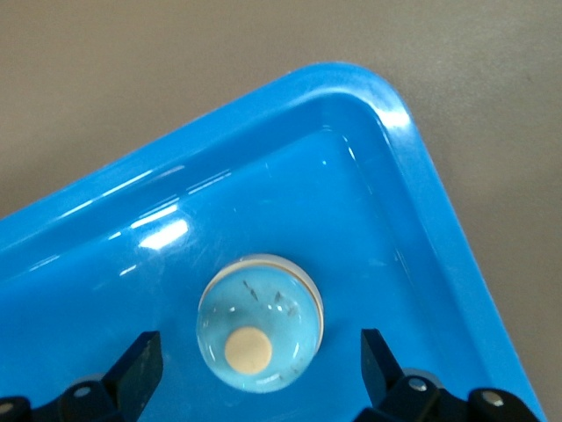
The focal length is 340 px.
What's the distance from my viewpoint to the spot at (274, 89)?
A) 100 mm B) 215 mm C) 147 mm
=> C
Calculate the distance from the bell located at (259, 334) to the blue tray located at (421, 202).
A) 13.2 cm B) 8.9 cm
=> B
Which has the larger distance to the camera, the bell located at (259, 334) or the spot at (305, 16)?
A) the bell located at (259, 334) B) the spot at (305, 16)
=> B
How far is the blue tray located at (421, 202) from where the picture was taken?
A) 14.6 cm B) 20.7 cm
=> A
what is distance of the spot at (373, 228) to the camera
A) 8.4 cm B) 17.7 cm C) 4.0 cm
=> B
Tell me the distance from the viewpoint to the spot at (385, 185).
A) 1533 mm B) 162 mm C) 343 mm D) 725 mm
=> B
